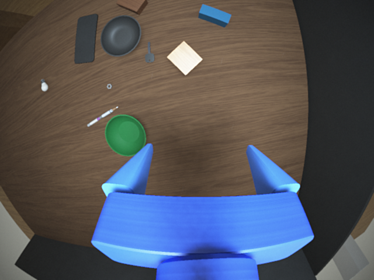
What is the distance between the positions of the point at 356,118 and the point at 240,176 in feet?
1.28

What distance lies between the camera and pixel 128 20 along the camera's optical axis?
1.095ft

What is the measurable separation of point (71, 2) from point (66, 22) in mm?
70

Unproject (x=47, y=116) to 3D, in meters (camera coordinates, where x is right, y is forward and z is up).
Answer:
(-0.497, 0.444, 0.084)

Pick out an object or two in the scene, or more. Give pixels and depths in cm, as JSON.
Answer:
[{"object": "block", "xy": [184, 57], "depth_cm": 34.9}, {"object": "phone", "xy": [86, 39], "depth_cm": 35.2}, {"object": "bowl", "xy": [125, 134], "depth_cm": 46.5}, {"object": "key", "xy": [149, 55], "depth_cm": 38.2}, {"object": "pencil", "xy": [102, 117], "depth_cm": 44.0}]

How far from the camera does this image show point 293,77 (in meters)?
0.40

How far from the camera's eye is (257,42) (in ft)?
1.20

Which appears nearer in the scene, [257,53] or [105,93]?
[257,53]

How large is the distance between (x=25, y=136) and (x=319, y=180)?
44.67 inches

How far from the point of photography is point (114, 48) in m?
0.37

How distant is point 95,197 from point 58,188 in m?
0.20

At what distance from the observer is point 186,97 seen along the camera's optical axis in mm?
428

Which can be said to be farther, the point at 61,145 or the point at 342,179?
the point at 61,145

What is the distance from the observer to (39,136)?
18.68 inches

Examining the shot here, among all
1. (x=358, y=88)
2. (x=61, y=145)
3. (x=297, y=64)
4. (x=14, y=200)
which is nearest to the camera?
(x=358, y=88)

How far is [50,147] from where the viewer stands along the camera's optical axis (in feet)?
1.61

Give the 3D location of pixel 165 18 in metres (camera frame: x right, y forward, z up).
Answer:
(-0.054, 0.347, 0.311)

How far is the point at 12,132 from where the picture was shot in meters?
0.47
